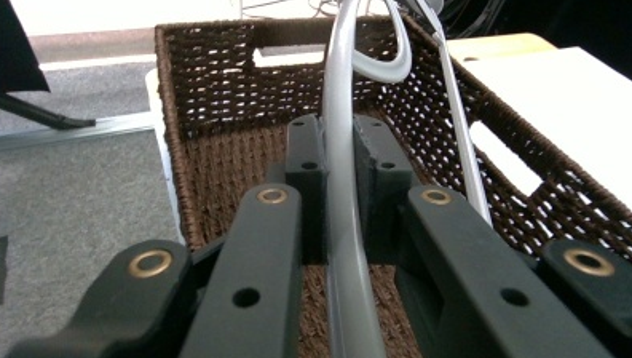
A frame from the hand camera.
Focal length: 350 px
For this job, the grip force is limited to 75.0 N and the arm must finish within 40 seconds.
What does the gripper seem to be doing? Handling a pale, cable-like strip
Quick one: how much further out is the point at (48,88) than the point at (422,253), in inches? 39.7 in.
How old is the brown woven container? I can't tell its age from the photo.
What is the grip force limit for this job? 75.0 N
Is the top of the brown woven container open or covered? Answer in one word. Open
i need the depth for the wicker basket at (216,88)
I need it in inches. 13.7 in.
